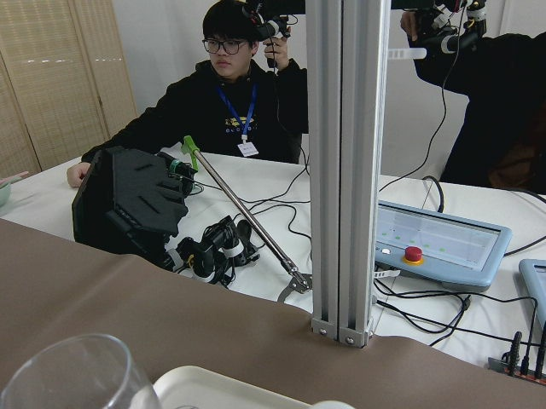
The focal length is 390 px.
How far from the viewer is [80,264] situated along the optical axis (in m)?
0.638

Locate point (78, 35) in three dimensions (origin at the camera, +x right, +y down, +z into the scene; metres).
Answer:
(-0.978, -0.843, 1.972)

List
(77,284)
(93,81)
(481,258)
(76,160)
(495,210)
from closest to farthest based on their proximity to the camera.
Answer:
1. (77,284)
2. (481,258)
3. (495,210)
4. (76,160)
5. (93,81)

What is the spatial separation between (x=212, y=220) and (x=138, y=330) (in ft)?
1.532

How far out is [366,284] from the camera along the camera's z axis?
0.406 meters

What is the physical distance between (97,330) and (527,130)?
1.261m

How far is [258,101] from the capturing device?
54.51 inches

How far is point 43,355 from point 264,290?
504mm

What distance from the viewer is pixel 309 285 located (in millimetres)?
687

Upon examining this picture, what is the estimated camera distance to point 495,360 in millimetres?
526

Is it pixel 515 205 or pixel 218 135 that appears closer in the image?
pixel 515 205

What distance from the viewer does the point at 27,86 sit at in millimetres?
1797

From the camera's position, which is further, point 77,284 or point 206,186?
point 206,186

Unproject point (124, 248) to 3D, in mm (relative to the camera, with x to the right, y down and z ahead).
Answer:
(-271, 82, 714)

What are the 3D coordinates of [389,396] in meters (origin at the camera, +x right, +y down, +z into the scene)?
(0.114, 0.192, 0.391)

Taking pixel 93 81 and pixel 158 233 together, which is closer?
pixel 158 233

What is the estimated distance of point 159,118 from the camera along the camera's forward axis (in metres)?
1.408

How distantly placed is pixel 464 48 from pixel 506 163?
0.460m

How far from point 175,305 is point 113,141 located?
976 millimetres

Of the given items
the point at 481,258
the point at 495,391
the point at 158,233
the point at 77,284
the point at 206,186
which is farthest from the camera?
the point at 206,186

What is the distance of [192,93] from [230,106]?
5.73 inches

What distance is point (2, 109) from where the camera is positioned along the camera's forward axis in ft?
5.538

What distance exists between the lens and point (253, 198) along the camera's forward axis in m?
1.042
